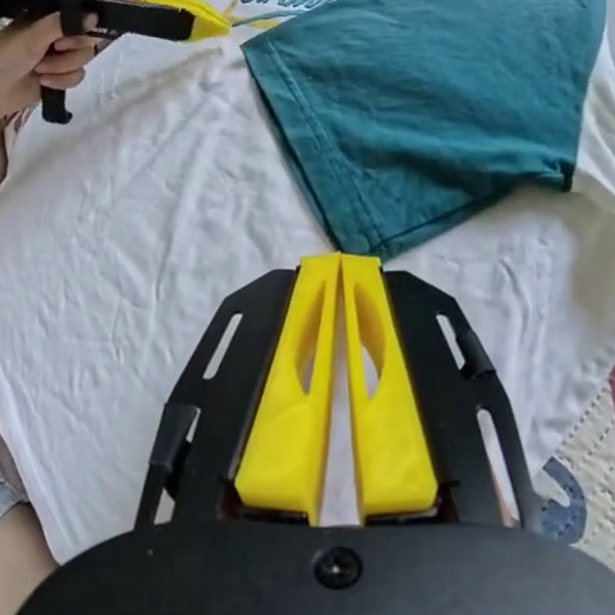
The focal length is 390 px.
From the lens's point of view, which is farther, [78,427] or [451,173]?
[78,427]

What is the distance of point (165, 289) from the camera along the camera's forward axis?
24.1 cm

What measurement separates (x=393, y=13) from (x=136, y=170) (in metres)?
0.242

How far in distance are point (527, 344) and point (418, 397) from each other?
133 mm

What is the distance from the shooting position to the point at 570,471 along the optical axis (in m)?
0.162

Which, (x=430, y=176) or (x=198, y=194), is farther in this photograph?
(x=198, y=194)

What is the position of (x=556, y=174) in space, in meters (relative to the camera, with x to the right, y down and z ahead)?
(0.127, -0.066, 0.164)

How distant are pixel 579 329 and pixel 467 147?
0.116m

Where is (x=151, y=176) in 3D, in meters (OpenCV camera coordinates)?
(-0.123, -0.099, 0.279)

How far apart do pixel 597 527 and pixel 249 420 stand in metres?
0.198

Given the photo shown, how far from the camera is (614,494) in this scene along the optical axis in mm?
150

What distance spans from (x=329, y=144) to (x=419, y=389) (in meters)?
0.190

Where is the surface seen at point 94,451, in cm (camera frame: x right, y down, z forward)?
(-13.4, 9.2, 21.8)

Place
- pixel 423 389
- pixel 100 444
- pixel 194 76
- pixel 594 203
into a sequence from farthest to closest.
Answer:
pixel 194 76, pixel 100 444, pixel 594 203, pixel 423 389

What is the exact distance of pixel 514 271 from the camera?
173mm

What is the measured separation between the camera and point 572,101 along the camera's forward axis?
17.1 cm

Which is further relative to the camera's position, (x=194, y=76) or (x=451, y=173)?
(x=194, y=76)

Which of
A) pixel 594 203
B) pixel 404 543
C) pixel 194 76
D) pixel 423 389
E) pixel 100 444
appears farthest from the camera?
pixel 194 76

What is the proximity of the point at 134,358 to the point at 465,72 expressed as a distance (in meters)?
0.274

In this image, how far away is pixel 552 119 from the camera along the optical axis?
0.173 metres

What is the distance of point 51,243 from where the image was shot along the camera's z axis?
306 millimetres

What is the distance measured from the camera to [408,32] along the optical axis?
0.230 metres

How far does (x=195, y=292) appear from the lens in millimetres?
232
